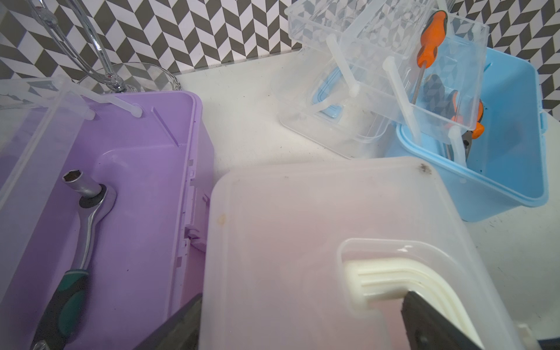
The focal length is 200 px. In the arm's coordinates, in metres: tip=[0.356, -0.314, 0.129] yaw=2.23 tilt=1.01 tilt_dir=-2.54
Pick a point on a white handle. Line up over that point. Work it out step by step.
White handle: pixel (390, 273)
Going straight down, the gripper lands at: (282, 301)
Offset right in the picture ~ 0.042 m
Offset up in the picture ~ 0.007 m
Picture right, in the arm's axes = (cos(yaw), sin(yaw)) = (cos(2.23), sin(2.23)) = (-0.612, 0.790)
Picture up, in the arm's axes = (-sin(yaw), cos(yaw)) = (-0.790, -0.612)
Move = offset right * picture right + offset up * picture up = 0.042 * (-0.612, 0.790) + 0.007 * (-0.790, -0.612) = (-0.031, 0.029) m
Goal = tip + move = (0.356, -0.314) + (-0.031, 0.029) = (0.325, -0.285) m
Length of the move = sqrt((-0.031)**2 + 0.029**2) = 0.042 m
Already lined up (within 0.02 m)? 0.042 >= 0.02, so no
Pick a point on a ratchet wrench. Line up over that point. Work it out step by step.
Ratchet wrench: pixel (86, 208)
Going straight down, the gripper lands at: (282, 301)
Offset right in the picture ~ -0.213 m
Offset up in the picture ~ 0.081 m
Picture right, in the arm's axes = (cos(yaw), sin(yaw)) = (cos(2.23), sin(2.23)) = (-0.612, 0.790)
Picture up, in the arm's axes = (-sin(yaw), cos(yaw)) = (-0.790, -0.612)
Move = offset right * picture right + offset up * picture up = -0.213 * (-0.612, 0.790) + 0.081 * (-0.790, -0.612) = (0.066, -0.218) m
Goal = tip + move = (0.356, -0.314) + (0.066, -0.218) = (0.422, -0.532) m
Length of the move = sqrt(0.066**2 + (-0.218)**2) = 0.228 m
Already lined up (within 0.02 m)? 0.228 >= 0.02, so no
